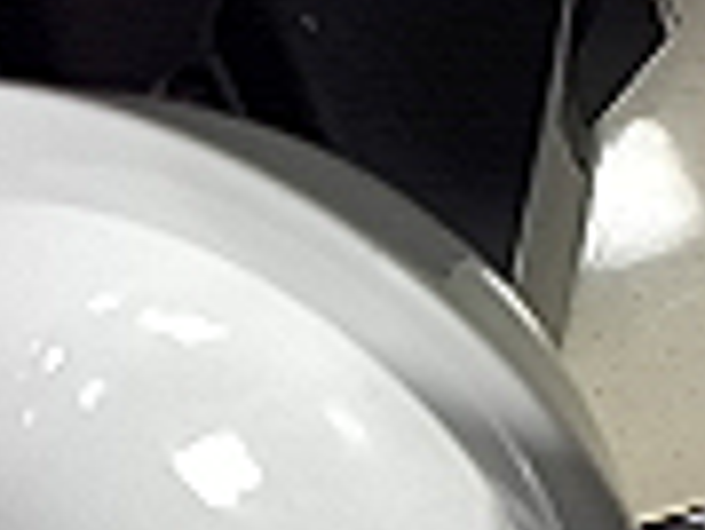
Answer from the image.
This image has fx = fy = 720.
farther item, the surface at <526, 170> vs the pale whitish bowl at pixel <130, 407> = The surface at <526, 170>.
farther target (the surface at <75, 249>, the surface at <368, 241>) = The surface at <75, 249>.
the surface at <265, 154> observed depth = 9.9 centimetres.
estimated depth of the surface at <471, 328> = 9.1 centimetres.
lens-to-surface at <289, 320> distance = 13.5 centimetres.
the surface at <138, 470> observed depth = 16.1 centimetres.
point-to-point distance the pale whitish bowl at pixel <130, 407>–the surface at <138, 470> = 1.5 centimetres.
